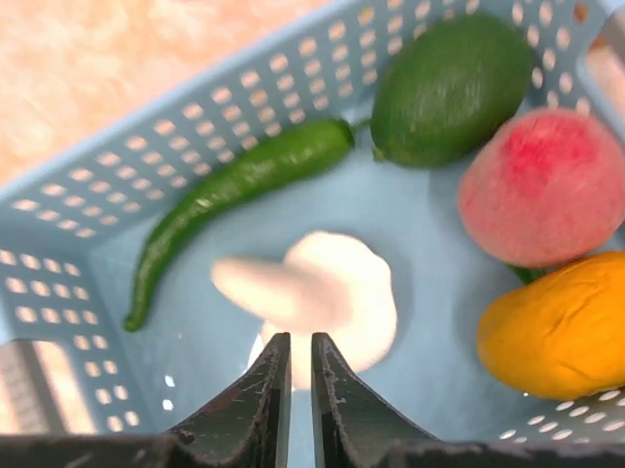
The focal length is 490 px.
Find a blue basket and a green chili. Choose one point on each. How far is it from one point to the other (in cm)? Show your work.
Blue basket: pixel (61, 228), depth ~ 25.6 cm
Green chili: pixel (229, 193), depth ~ 26.3 cm
Offset across the image ~ 8.9 cm
Depth offset = 26.3 - 25.6 = 0.7 cm
Total distance = sqrt(offset across the image**2 + depth offset**2) = sqrt(8.9**2 + 0.7**2) = 8.9 cm
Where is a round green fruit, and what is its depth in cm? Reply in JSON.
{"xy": [449, 88], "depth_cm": 22.3}
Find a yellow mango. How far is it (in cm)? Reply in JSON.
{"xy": [588, 323], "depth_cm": 19.3}
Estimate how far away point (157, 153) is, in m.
0.24
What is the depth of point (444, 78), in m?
0.22
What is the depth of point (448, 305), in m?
0.26
